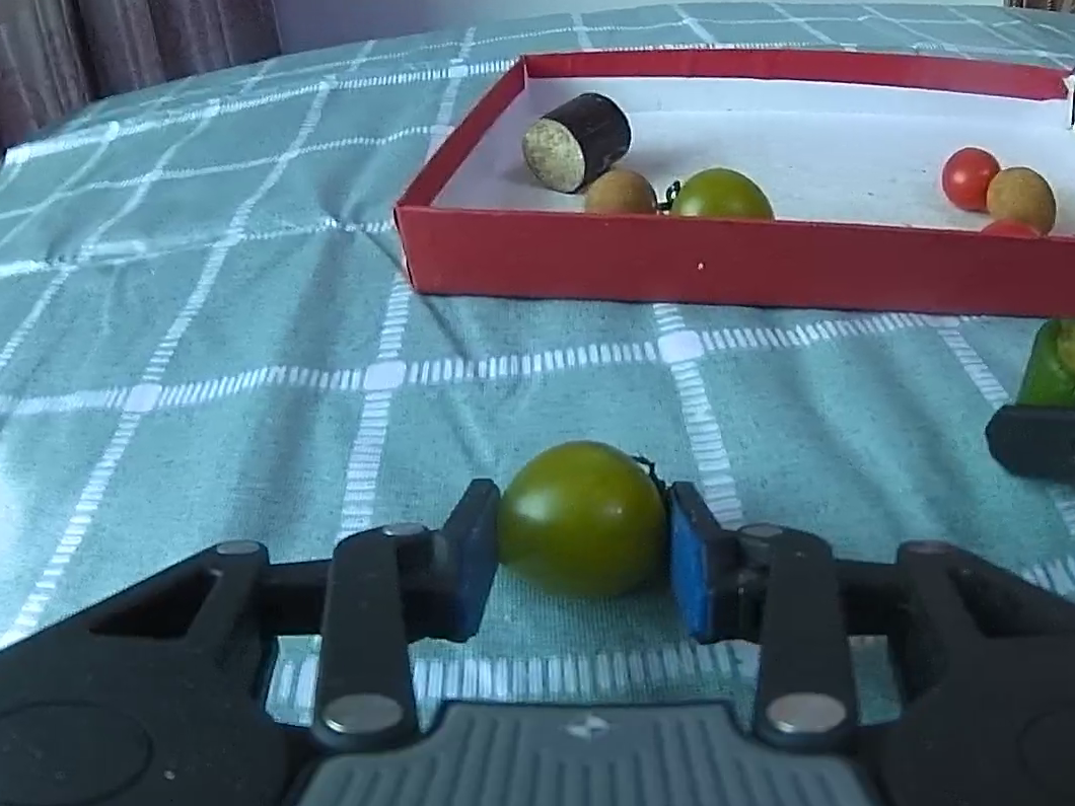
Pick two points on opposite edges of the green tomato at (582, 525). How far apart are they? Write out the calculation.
Physical size ≈ 3.0 cm
Edge pixels: (582, 441), (582, 595)
Apparent size = 595 - 441 = 154 px
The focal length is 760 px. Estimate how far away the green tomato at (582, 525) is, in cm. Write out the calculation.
Distance from the camera = focal length * physical size / apparent size = 760 * 3.0 / 154 = 14.8 cm
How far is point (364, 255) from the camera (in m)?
0.290
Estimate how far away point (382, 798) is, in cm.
4.9
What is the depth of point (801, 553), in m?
0.096
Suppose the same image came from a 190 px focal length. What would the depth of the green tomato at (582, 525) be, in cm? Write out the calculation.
Distance from the camera = focal length * physical size / apparent size = 190 * 3.0 / 154 = 3.7 cm
